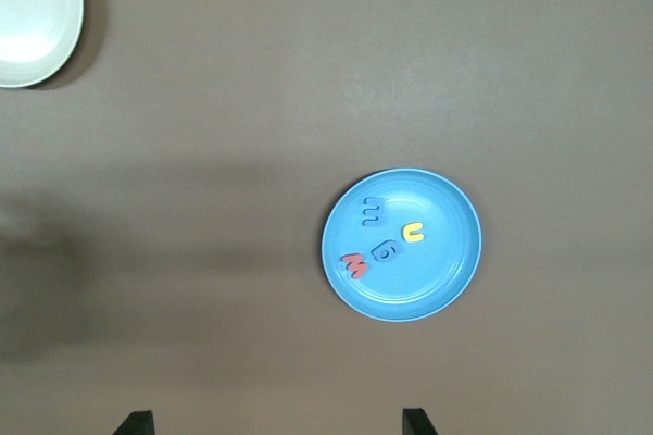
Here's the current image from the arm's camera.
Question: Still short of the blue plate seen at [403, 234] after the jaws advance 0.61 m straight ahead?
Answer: Nope.

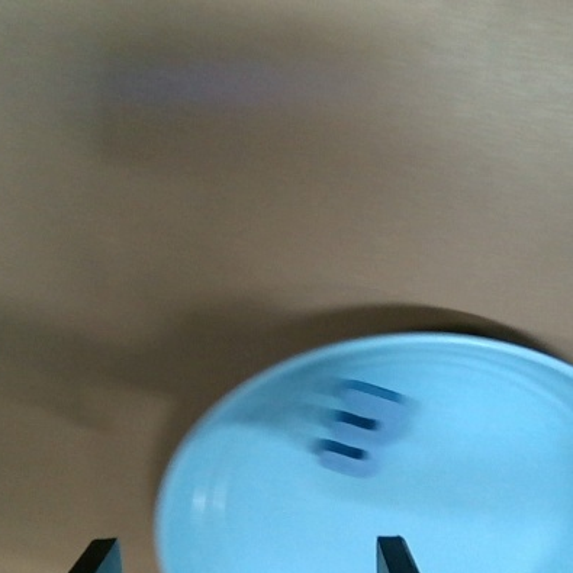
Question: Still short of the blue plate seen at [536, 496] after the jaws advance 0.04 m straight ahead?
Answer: Yep.

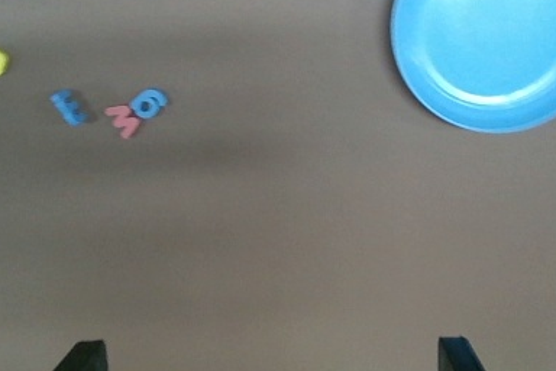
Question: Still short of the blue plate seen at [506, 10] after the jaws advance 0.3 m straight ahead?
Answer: Yep.

